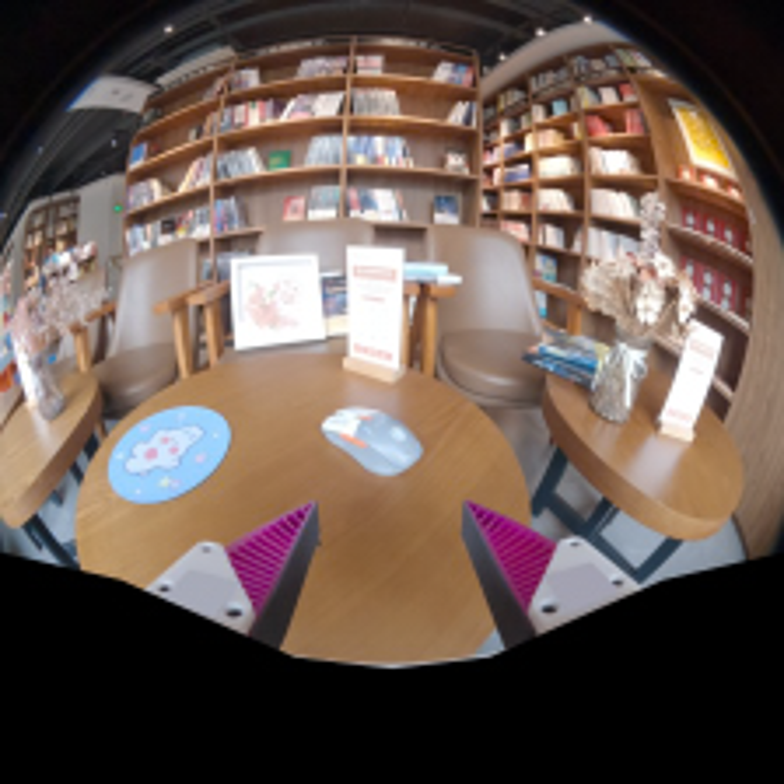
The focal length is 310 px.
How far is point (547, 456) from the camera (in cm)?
114.0
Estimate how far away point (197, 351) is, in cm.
93.7
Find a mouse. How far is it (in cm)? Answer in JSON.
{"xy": [379, 442], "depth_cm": 32.9}
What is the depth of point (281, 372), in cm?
52.4
